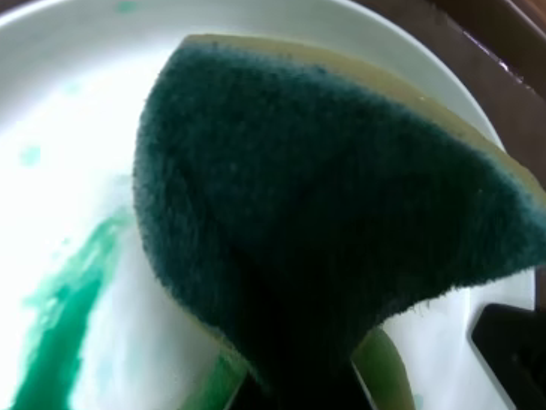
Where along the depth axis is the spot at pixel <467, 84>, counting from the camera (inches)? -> Looks like 7.2 inches.
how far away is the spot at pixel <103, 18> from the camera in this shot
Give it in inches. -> About 4.2 inches.
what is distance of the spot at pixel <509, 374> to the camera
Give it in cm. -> Its depth is about 14.4 centimeters.
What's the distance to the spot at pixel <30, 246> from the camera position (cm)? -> Estimated at 11.3 centimeters.
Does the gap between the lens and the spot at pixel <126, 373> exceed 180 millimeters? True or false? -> False.
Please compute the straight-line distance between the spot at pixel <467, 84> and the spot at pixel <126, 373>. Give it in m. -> Around 0.154 meters.
